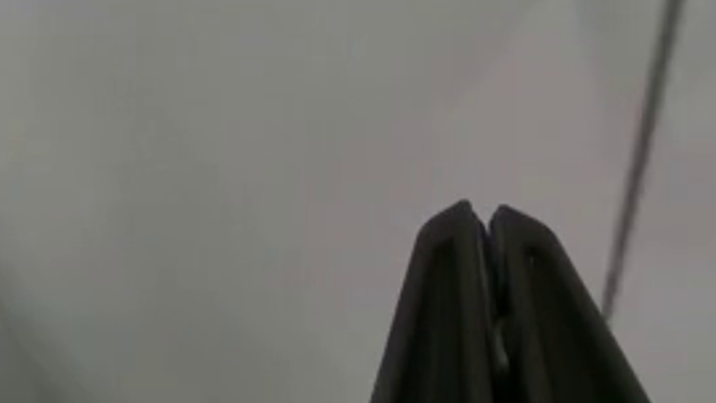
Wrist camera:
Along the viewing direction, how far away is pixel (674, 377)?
Approximately 0.463 meters
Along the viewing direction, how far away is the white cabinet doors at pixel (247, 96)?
Approximately 0.405 meters
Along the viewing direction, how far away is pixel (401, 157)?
Approximately 0.404 meters
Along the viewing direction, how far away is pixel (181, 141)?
Approximately 0.439 meters
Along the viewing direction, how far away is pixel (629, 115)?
Approximately 0.351 meters
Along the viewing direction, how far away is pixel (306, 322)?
Approximately 0.520 meters
